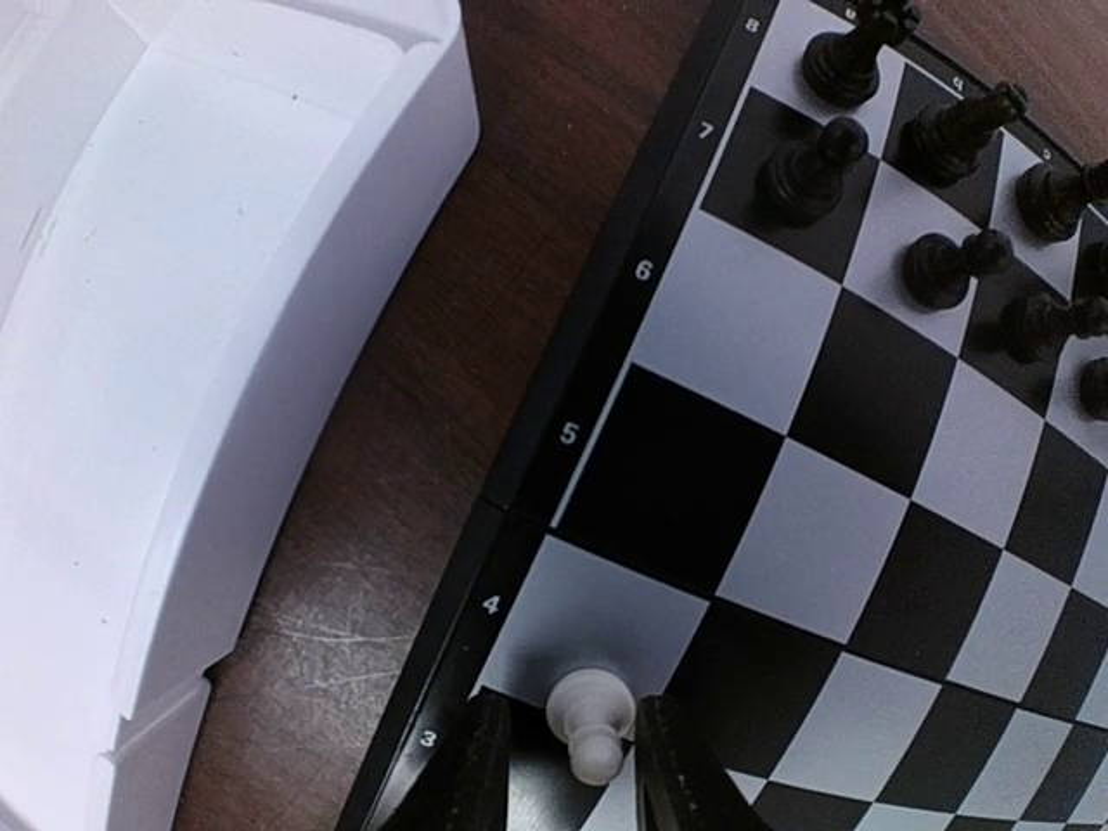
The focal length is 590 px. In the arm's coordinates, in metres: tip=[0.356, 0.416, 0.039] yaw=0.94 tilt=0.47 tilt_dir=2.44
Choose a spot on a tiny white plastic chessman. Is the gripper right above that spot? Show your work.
Tiny white plastic chessman: at (591, 708)
Going straight down, the gripper lands at: (572, 725)
Gap right in the picture ≈ 0.003 m
Gap up in the picture ≈ 0.005 m
Picture right, in the arm's axes = (cos(yaw), sin(yaw)) = (cos(0.94), sin(0.94)) = (0.590, 0.808)
Picture up, in the arm's axes = (-sin(yaw), cos(yaw)) = (-0.808, 0.590)
Move = gap right × picture right + gap up × picture up = 0.003 × (0.590, 0.808) + 0.005 × (-0.808, 0.590) = (-0.002, 0.005) m
New position = tip + move = (0.356, 0.416) + (-0.002, 0.005) = (0.354, 0.421) m
Distance to move = √((-0.002)² + 0.005²) = 0.005 m
Lined up (within 0.02 m)? 0.005 < 0.02, so yes
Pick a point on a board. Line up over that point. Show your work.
Board: at (786, 501)
Going straight down, the gripper lands at: (572, 725)
Gap right in the picture ≈ 0.039 m
Gap up in the picture ≈ 0.038 m
Picture right, in the arm's axes = (cos(yaw), sin(yaw)) = (cos(0.94), sin(0.94)) = (0.590, 0.808)
Picture up, in the arm's axes = (-sin(yaw), cos(yaw)) = (-0.808, 0.590)
Move = gap right × picture right + gap up × picture up = 0.039 × (0.590, 0.808) + 0.038 × (-0.808, 0.590) = (-0.008, 0.054) m
New position = tip + move = (0.356, 0.416) + (-0.008, 0.054) = (0.348, 0.470) m
Distance to move = √((-0.008)² + 0.054²) = 0.055 m
Lined up before moving (within 0.02 m)? 0.055 ≥ 0.02, so no
